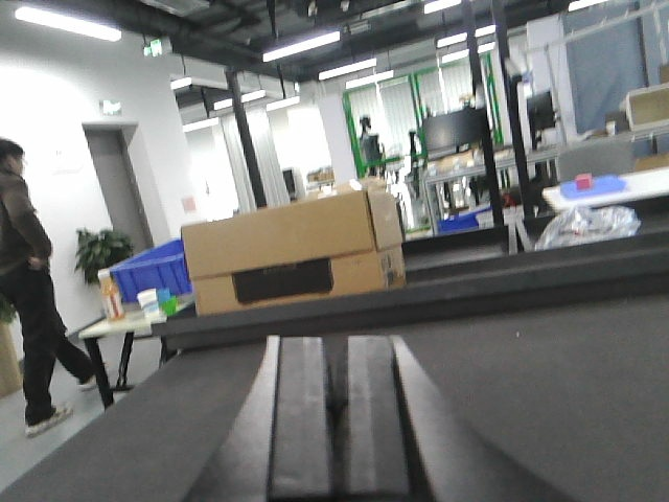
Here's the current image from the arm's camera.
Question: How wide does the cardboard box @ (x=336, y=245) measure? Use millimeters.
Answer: I'd put it at 215 mm.

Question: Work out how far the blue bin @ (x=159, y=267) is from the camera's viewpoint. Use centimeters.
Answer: Maybe 189.0 cm.

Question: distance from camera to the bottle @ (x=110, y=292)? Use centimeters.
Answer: Looks like 186.9 cm.

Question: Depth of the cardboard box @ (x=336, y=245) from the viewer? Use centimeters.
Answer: The camera is 112.3 cm from the cardboard box @ (x=336, y=245).

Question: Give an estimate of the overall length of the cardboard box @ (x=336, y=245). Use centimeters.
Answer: About 50.5 cm, I think.

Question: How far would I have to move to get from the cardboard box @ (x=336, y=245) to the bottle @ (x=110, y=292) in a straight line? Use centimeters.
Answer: ~111.6 cm

